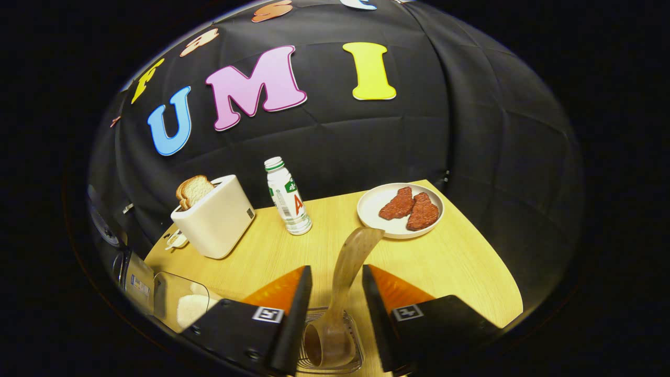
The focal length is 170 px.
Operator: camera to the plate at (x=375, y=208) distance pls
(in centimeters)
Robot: 40 cm
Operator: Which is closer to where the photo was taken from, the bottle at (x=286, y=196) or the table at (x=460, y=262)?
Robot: the table
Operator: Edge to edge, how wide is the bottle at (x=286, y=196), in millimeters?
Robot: 59 mm
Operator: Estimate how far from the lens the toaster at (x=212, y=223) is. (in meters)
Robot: 0.31 m
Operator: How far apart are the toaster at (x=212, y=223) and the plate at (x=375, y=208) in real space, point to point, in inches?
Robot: 16 in
